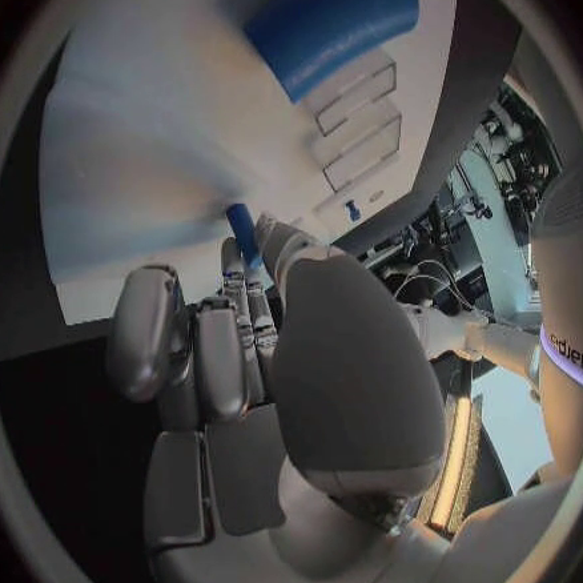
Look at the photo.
[request] is the surface at (300, 161) further away than 60 mm from cam
Return a boolean.
[reply] True
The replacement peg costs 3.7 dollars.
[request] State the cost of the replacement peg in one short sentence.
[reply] The replacement peg costs 3.7 dollars.
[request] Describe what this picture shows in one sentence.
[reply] A grey robotic hand holds a small blue cylinder at the edge of a white surface that also has a larger blue object and rectangular outlines on it, with a cluttered room in the background.
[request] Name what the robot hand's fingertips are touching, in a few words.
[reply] a small blue cylinder
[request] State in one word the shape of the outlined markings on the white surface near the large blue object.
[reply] Rectangular
